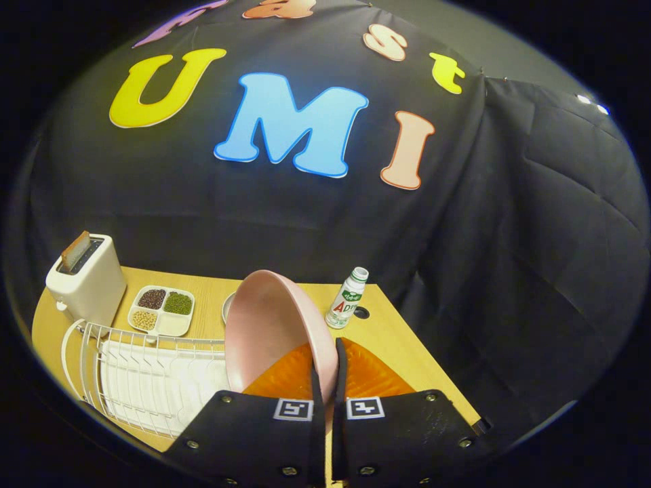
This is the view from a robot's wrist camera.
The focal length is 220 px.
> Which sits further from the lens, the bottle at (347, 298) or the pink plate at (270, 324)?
The bottle.
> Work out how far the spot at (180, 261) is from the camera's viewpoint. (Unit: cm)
About 55.3 centimetres.
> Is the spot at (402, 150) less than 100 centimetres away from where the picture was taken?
Yep.
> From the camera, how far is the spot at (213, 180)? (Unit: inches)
About 19.1 inches.
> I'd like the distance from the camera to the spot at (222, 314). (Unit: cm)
About 44.8 centimetres.
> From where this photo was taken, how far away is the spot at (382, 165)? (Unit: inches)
About 23.6 inches.
